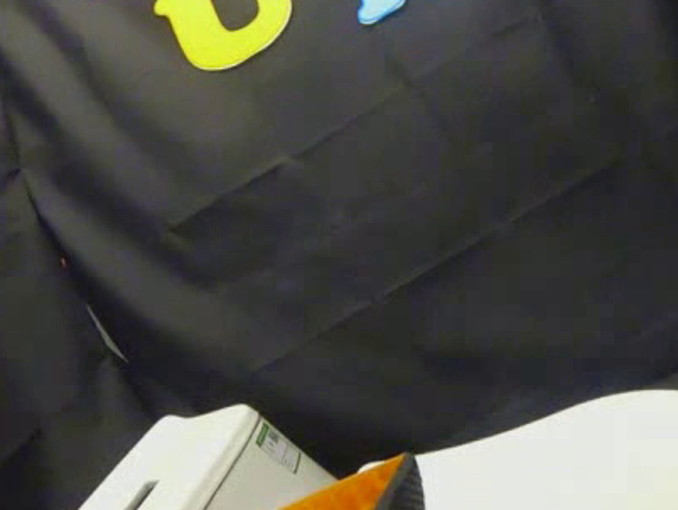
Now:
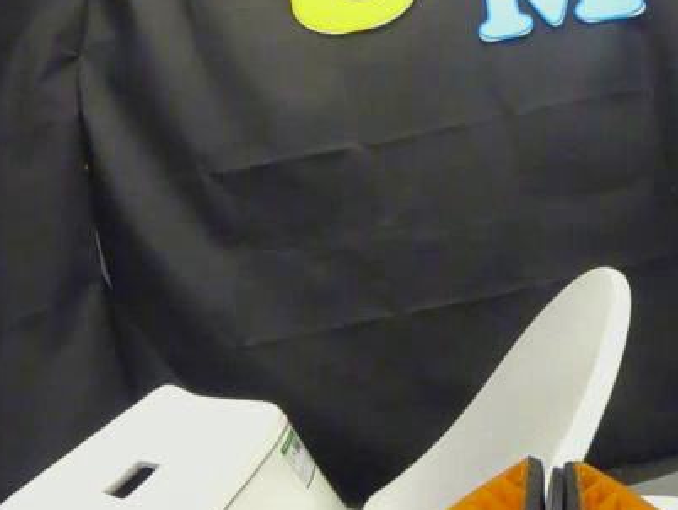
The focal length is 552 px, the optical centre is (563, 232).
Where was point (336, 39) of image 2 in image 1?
[234, 70]
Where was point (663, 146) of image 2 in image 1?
[570, 67]
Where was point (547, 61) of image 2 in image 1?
[430, 22]
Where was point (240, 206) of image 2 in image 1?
[206, 245]
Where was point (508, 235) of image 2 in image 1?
[453, 195]
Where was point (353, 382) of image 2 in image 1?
[367, 374]
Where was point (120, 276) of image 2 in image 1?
[127, 342]
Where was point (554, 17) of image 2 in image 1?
out of view
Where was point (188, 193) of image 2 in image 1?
[157, 248]
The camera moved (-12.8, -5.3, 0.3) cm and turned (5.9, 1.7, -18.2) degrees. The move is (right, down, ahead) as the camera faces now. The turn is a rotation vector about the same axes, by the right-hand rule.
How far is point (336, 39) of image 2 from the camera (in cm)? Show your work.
In image 1: (234, 70)
Lens distortion: too large to triangulate
Depth by eye ≈ 104.4 cm
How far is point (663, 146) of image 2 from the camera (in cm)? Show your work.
In image 1: (570, 67)
Lens distortion: too large to triangulate
Depth by eye ≈ 116.8 cm
